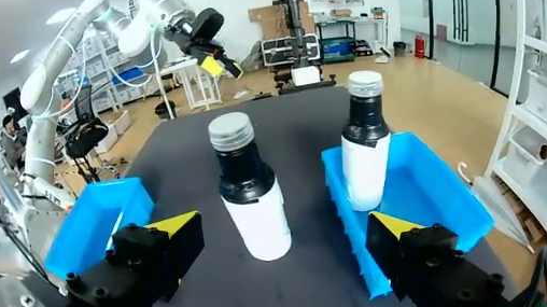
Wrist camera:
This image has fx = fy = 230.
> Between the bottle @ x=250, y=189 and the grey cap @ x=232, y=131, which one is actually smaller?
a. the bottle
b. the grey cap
b
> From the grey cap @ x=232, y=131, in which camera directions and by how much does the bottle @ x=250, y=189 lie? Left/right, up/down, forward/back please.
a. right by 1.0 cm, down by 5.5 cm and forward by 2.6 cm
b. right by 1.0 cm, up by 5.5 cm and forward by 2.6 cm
a
